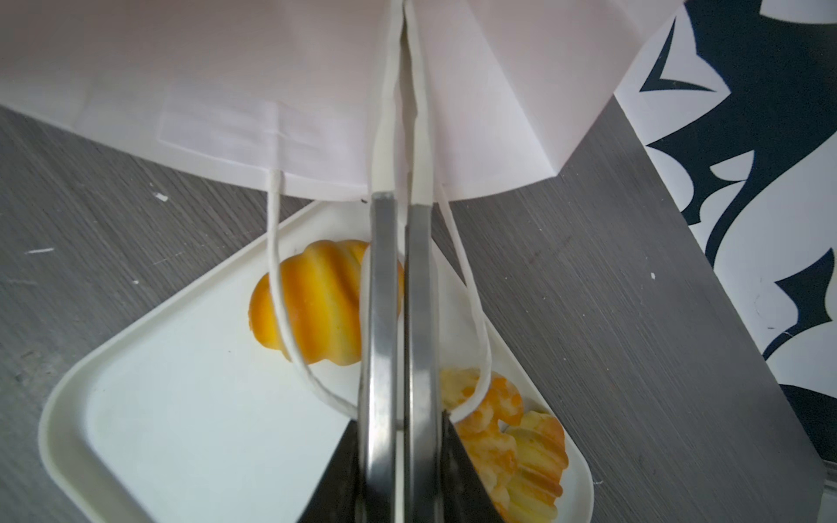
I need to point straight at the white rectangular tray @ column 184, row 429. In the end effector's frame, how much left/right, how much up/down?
114 millimeters to the left, 56 millimeters down
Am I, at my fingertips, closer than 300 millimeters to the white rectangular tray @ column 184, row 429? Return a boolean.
True
